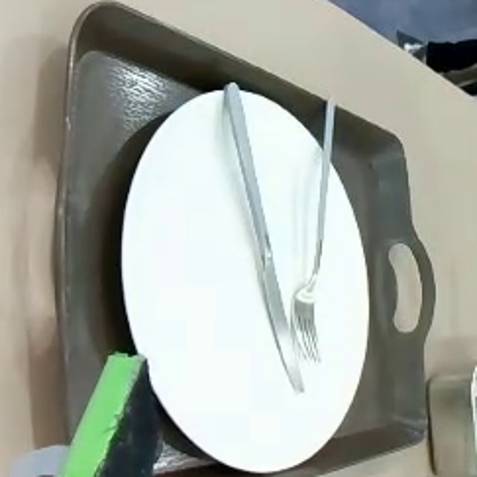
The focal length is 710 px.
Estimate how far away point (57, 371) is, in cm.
34.7
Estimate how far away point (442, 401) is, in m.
0.672
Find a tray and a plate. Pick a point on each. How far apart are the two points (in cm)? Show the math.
Tray: pixel (108, 103), depth ~ 41.2 cm
Plate: pixel (207, 318), depth ~ 42.9 cm
Difference across the image ~ 14.4 cm
Depth difference = 42.9 - 41.2 = 1.7 cm
Total distance = sqrt(difference across the image**2 + depth difference**2) = sqrt(14.4**2 + 1.7**2) = 14.5 cm
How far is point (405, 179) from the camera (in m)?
0.677
